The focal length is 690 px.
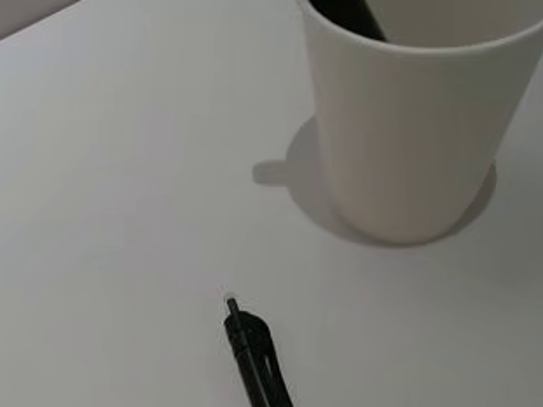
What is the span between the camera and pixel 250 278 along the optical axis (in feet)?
0.938

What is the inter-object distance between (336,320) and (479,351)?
0.054m

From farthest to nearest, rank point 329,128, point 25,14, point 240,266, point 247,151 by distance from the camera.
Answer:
point 25,14, point 247,151, point 240,266, point 329,128

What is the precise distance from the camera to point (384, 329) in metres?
0.270

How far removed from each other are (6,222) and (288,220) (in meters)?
0.130

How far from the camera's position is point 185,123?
34.3 cm

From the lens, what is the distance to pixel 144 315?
276 millimetres

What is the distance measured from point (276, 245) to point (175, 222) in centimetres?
4.7

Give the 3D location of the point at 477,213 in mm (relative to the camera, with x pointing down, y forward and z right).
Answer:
(5, 302, 87)

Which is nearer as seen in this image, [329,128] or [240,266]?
[329,128]

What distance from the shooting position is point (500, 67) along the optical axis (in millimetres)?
205

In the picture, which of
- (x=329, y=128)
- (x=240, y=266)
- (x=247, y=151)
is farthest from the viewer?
(x=247, y=151)

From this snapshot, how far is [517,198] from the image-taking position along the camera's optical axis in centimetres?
30.7

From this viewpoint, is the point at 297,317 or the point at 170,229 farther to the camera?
the point at 170,229

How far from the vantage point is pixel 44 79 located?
36.8 cm

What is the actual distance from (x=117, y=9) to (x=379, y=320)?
9.65 inches

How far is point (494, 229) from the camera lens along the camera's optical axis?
0.297m

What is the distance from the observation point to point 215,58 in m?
0.373

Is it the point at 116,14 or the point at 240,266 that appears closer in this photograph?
the point at 240,266

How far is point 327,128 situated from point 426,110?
1.97 inches

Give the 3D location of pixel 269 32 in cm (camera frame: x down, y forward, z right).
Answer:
(-9.4, 38.4, -0.2)

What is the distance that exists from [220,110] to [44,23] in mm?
133

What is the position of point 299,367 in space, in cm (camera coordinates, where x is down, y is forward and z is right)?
(6.2, 26.1, 1.0)
